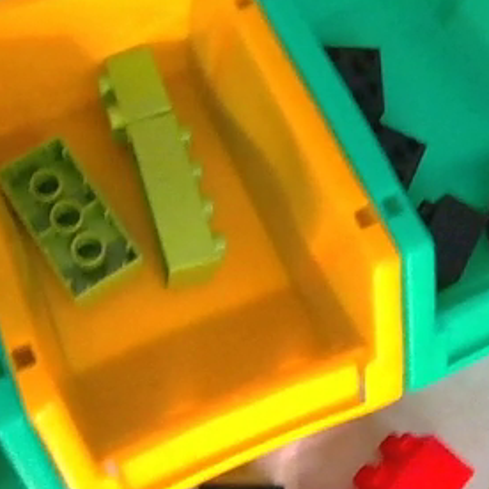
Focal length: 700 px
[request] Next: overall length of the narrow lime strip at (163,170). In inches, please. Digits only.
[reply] 2.7
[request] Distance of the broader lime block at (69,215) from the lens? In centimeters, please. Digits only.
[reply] 28.3
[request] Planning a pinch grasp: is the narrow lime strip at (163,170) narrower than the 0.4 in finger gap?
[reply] No.
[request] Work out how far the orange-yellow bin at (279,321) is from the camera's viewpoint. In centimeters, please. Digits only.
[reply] 28.6
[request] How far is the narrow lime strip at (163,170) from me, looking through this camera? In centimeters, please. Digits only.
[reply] 27.2
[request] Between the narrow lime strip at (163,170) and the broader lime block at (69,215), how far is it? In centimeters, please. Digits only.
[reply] 4.3
